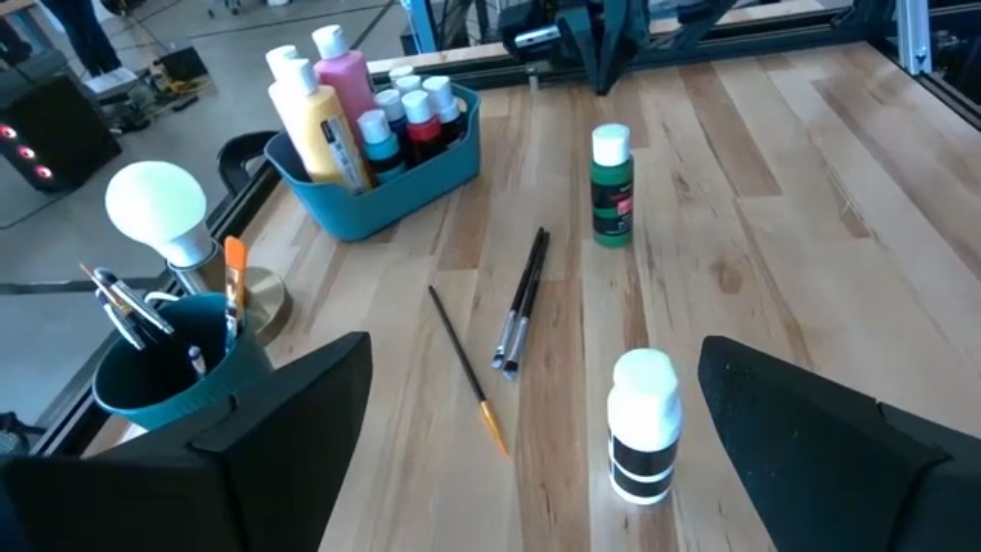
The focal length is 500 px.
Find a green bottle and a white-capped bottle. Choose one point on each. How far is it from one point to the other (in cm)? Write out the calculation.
Green bottle: pixel (610, 167), depth ≈ 37.1 cm
White-capped bottle: pixel (646, 400), depth ≈ 20.9 cm
Gap in the image plane ≈ 13.7 cm
Depth gap = 37.1 − 20.9 = 16.2 cm
Distance = √(gap in the image plane² + depth gap²) = √(13.7² + 16.2²) = 21.2 cm
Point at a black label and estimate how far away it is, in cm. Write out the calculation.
Location: (641, 465)
Edges: (614, 456), (673, 460)
Span in the image = √((673 − 614)² + (460 − 456)²) = 59 px
True span ≈ 2.8 cm
Distance = focal length × true span ÷ span in the image = 500 × 2.8 ÷ 59 = 23.7 cm
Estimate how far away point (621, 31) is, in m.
0.416
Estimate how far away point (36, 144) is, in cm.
265.0
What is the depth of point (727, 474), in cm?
27.0
